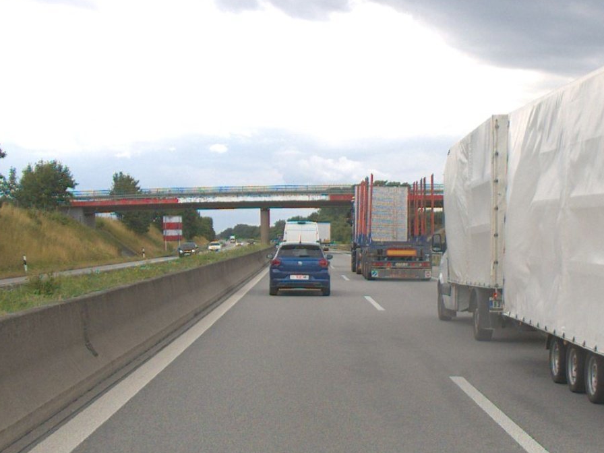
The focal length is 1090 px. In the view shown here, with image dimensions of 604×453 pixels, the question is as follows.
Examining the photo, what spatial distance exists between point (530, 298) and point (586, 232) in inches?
84.5

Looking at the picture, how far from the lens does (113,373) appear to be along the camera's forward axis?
40.2 ft

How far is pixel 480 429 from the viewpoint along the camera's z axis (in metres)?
8.88

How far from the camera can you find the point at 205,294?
24.9 meters

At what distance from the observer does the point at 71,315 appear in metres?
11.4

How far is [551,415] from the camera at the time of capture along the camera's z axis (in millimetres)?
9598

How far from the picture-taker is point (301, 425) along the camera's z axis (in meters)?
9.09

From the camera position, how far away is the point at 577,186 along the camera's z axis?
10974mm

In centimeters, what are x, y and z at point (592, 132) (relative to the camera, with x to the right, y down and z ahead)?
(280, -86, 1041)

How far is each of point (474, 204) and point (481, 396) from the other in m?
6.88

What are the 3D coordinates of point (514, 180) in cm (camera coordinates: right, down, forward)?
(285, -58, 1459)

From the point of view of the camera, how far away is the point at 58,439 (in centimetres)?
845

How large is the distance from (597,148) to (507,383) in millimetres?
2813

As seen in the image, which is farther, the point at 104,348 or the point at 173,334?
the point at 173,334

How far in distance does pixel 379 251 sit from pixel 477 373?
93.3 feet

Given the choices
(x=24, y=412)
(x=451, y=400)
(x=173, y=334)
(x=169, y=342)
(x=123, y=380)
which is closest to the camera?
(x=24, y=412)

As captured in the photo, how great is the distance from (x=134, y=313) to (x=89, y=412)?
223 inches

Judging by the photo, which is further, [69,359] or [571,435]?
[69,359]

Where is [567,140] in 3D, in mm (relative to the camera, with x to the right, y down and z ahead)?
(2799, -864, 11407)

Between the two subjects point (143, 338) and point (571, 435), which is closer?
point (571, 435)

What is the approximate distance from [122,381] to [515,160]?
6.06 m

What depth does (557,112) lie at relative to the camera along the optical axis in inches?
460

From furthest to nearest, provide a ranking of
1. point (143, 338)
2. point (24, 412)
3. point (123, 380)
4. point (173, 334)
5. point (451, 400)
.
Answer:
point (173, 334) > point (143, 338) > point (123, 380) > point (451, 400) > point (24, 412)
